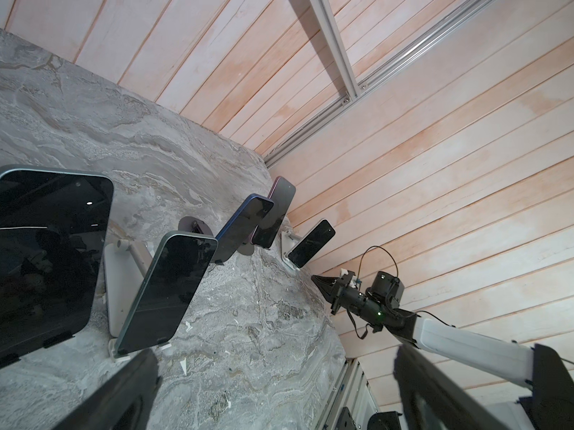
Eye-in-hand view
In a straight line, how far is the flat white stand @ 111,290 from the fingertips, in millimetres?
~277 millimeters

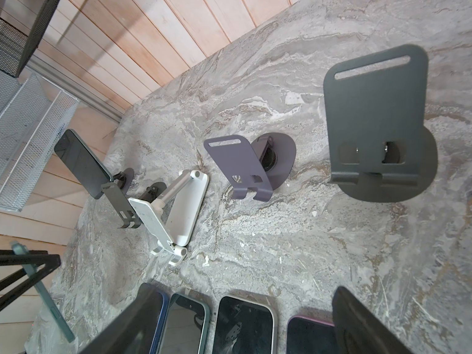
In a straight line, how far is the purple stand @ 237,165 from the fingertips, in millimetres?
~152 millimeters

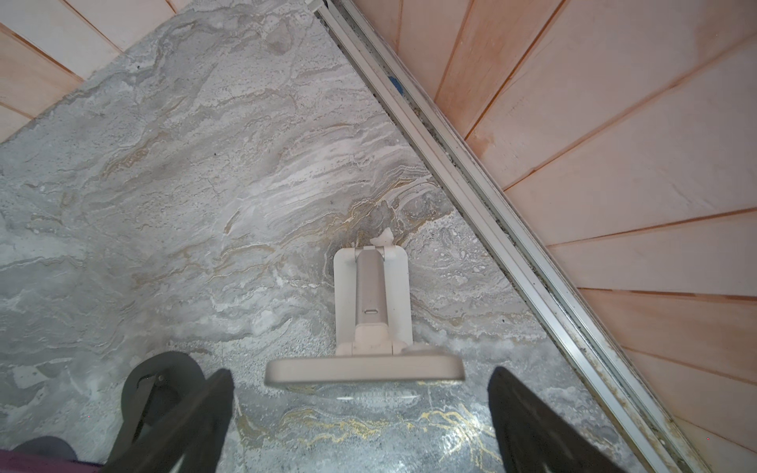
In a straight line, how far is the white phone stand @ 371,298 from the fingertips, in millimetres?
~88 millimeters

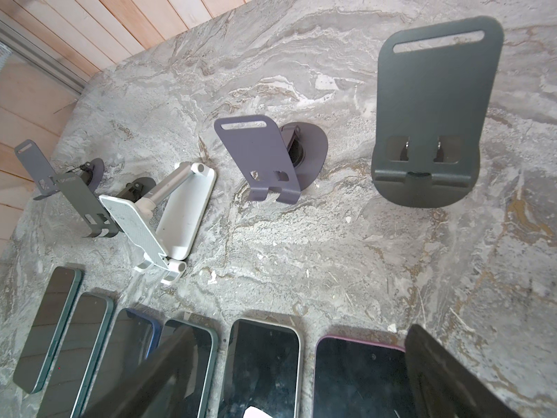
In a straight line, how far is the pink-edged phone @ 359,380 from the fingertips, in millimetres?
~101 millimeters

